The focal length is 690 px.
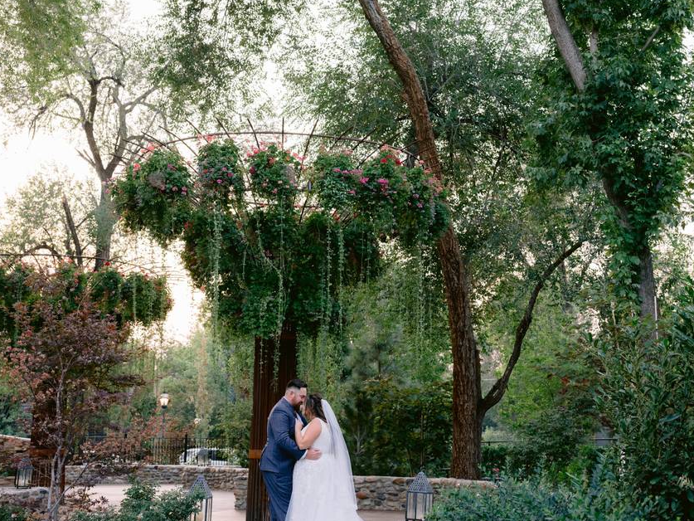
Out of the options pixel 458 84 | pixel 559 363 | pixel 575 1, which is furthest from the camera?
pixel 559 363

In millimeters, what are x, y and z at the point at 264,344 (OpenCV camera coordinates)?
(-1006, 1020, 8342)

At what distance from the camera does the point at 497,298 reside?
11824 mm

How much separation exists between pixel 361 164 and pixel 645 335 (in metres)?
3.64

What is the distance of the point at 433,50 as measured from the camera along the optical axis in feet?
38.0

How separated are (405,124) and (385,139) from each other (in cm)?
61

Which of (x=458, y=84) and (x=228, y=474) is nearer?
(x=458, y=84)

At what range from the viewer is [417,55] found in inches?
460

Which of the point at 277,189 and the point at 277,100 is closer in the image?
the point at 277,189

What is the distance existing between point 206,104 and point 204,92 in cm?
25

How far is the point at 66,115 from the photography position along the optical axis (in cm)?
1632

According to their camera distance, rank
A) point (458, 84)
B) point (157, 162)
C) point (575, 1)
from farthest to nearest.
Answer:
point (458, 84) → point (575, 1) → point (157, 162)

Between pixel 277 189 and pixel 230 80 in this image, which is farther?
pixel 230 80

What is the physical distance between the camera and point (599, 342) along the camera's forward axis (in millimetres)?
4784

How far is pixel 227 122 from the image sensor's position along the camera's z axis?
41.8ft

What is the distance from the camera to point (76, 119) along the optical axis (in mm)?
16250

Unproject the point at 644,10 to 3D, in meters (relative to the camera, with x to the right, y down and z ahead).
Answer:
(3.87, -3.25, 9.09)

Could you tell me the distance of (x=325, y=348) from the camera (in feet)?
27.3

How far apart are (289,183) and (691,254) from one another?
8.54m

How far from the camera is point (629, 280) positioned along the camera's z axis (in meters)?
8.56

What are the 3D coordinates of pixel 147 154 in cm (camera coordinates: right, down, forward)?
(-211, -112, 723)

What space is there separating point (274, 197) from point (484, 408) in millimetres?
5579

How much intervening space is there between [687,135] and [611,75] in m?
1.21
